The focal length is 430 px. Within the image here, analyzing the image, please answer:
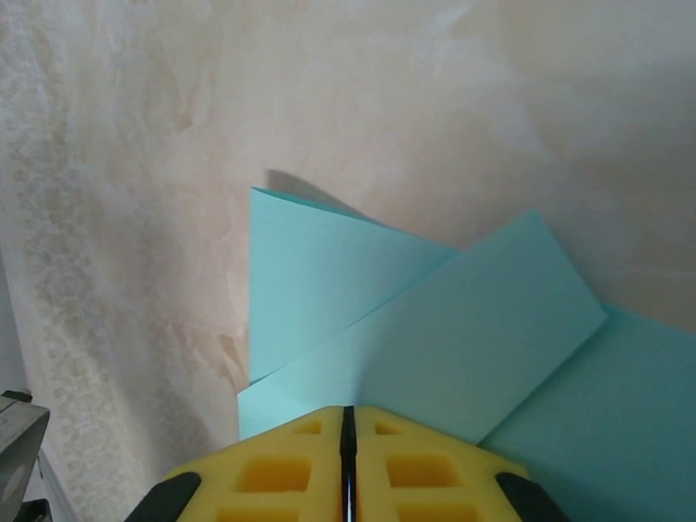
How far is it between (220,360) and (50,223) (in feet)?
0.71

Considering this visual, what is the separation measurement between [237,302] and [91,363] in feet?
0.66

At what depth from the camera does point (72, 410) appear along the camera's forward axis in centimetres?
34.6

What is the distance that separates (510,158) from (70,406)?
0.40 m

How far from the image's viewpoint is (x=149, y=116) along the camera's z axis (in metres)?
0.15

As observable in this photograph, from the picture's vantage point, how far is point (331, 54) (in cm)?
8.4

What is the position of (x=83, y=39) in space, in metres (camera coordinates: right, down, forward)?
(-0.112, -0.095, 0.178)

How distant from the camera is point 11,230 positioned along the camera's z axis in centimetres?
40.3

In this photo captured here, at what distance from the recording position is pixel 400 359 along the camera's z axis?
0.274 feet

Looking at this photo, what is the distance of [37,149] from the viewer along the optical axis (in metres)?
0.27

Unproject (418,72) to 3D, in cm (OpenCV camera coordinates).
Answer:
(1.2, -3.2, 7.1)

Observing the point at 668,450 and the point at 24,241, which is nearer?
the point at 668,450

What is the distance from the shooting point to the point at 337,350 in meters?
0.10

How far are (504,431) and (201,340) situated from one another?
108mm

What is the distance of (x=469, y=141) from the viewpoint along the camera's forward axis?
0.07 metres

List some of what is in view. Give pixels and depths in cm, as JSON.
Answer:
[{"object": "sheet", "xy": [435, 338], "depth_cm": 7.7}]

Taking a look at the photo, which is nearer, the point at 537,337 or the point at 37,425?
the point at 537,337

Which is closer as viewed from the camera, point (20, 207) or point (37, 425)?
point (37, 425)
